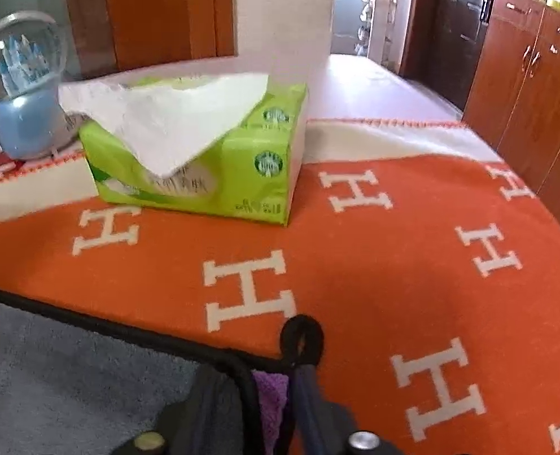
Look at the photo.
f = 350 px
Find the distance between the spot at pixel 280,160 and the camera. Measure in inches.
Somewhere near 7.0 in.

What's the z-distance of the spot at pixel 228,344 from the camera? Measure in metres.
Roughly 0.155 m from the viewpoint.

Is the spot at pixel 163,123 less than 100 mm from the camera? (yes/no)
No.

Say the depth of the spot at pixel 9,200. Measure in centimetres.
23.3 cm, roughly.

